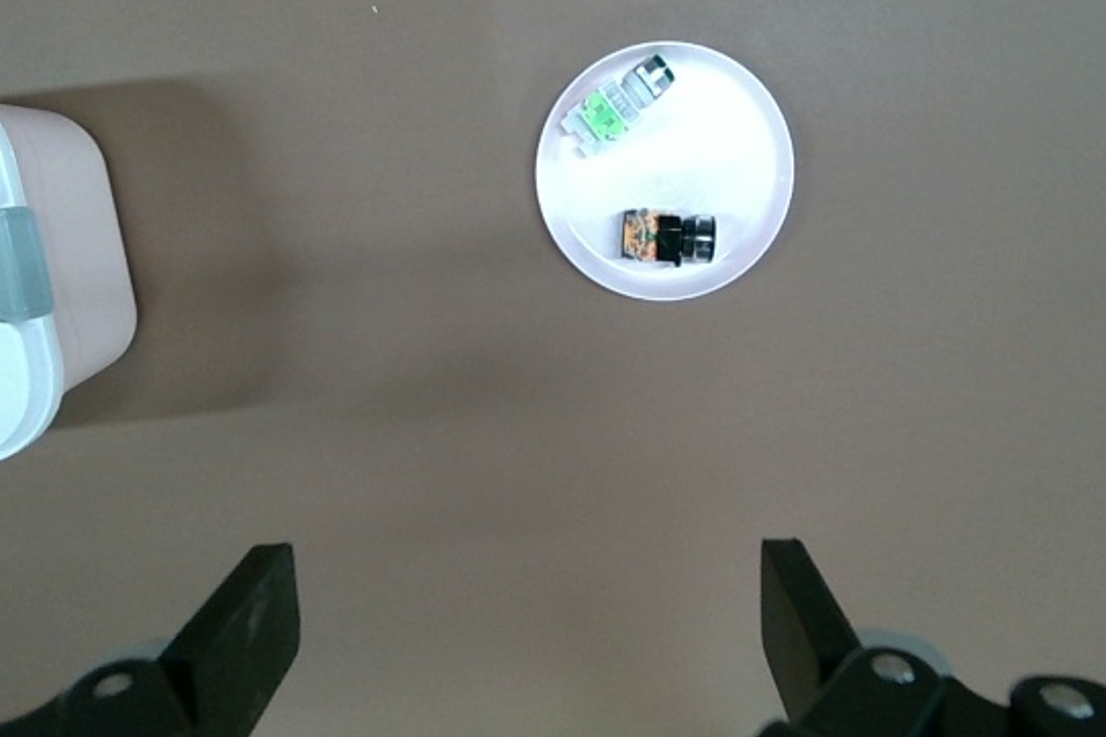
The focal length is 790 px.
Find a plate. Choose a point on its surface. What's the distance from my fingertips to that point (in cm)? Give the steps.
Where the fingertips would meet: pixel (528, 556), depth ≈ 16.4 cm
Plate: pixel (709, 152), depth ≈ 57.5 cm
Ahead = object depth − fingertip depth = 57.5 − 16.4 = 41.1 cm
Right of the fingertips ≈ 10.4 cm
Down from the fingertips ≈ -14.4 cm
Distance = √(ahead² + right² + down²) = √(41.1² + 10.4² + (-14.4)²) = 44.8 cm
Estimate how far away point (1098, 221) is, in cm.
57.8
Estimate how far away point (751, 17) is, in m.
0.56
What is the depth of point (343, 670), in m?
0.66
